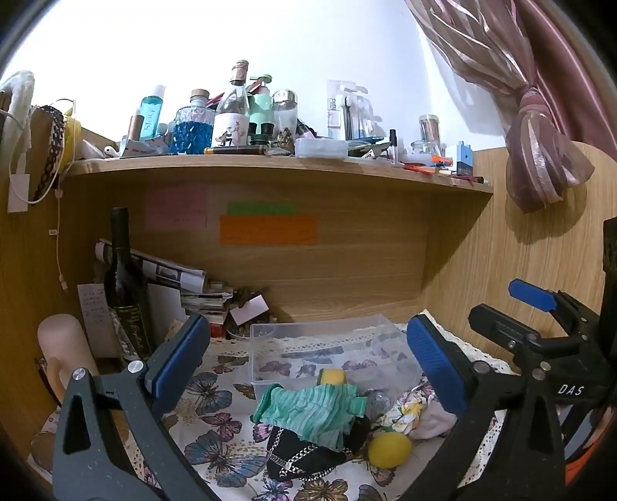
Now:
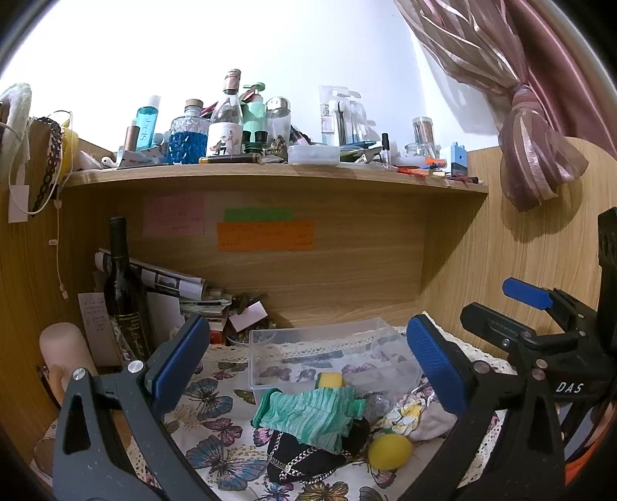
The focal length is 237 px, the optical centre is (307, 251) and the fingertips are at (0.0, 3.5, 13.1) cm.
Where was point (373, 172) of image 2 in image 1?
[380, 167]
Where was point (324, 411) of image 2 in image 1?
[326, 408]
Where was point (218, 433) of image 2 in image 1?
[217, 428]
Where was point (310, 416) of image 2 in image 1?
[311, 413]
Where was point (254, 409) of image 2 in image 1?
[254, 404]
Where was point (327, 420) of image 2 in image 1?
[329, 417]
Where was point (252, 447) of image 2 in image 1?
[251, 443]
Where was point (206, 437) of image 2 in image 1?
[205, 432]
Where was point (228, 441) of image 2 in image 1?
[227, 437]
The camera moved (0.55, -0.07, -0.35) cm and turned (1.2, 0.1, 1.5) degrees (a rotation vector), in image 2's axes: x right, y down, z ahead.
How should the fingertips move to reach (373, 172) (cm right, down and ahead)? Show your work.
In image 1: (380, 167)
Lens distortion: small
Without the rotation = (380, 167) rotated by (-1.2, -0.1, -1.5) degrees = (377, 171)
Parallax in x = 377 − 373 = 4 px, too small to triangulate
Estimated depth ≈ 31.2 cm
Right of the camera ≈ 9.2 cm
Down from the camera ≈ -11.2 cm
Offset = (right, down, depth) − fingertips = (9.2, -11.2, 31.2) − (0.0, 3.5, 13.1) = (9.2, -14.7, 18.1) cm
Would closing now pinch that exact spot? no
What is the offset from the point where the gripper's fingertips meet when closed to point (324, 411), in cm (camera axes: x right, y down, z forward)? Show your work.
In image 1: (326, 408)
Lens distortion: too large to triangulate
Estimated depth ≈ 19.7 cm
Right of the camera ≈ 1.7 cm
Down from the camera ≈ 16.1 cm
Offset = (right, down, depth) − fingertips = (1.7, 16.1, 19.7) − (0.0, 3.5, 13.1) = (1.7, 12.6, 6.6) cm
Would closing now pinch that exact spot? no
